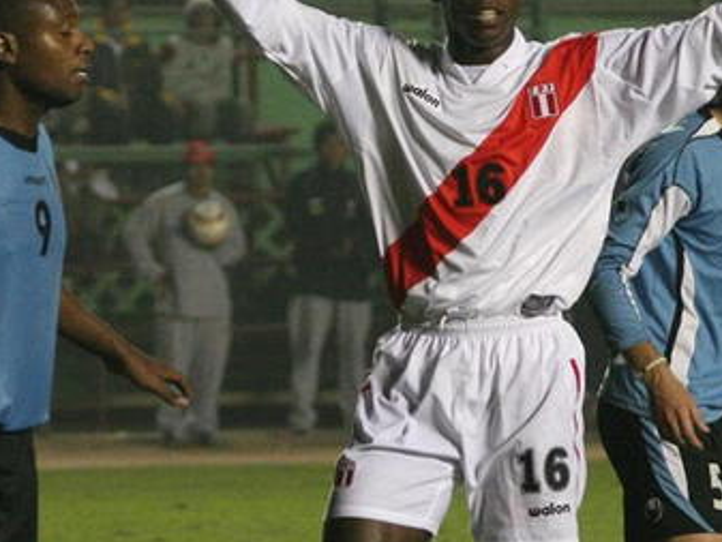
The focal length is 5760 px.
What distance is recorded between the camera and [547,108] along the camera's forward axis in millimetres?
13856

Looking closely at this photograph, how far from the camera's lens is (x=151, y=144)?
128ft

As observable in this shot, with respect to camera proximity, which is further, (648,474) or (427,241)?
(648,474)

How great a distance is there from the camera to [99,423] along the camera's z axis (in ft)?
122

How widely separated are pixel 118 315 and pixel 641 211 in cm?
2186

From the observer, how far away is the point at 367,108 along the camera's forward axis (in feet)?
46.0

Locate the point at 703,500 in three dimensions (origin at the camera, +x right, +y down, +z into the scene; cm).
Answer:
(96, 64, 1615)

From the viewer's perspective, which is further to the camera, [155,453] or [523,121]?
[155,453]

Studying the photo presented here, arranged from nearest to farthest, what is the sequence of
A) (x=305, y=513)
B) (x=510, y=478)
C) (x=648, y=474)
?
(x=510, y=478)
(x=648, y=474)
(x=305, y=513)

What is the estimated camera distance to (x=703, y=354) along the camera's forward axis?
16413mm

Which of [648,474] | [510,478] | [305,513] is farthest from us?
[305,513]

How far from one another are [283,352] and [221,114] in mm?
2019

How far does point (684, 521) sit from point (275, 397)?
72.3 ft

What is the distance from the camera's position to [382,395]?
13609mm

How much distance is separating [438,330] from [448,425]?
0.31 metres

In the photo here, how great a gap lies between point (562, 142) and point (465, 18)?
417mm

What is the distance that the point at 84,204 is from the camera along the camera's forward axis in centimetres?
3827

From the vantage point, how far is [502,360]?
1345 cm

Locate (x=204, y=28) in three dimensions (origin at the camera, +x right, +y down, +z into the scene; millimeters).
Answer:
(-1060, -1641, 39044)

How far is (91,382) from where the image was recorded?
37.5 m

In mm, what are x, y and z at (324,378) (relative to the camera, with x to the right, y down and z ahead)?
(-242, 710, 38191)

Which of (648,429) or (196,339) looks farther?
(196,339)

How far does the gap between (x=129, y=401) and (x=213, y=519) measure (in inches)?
354
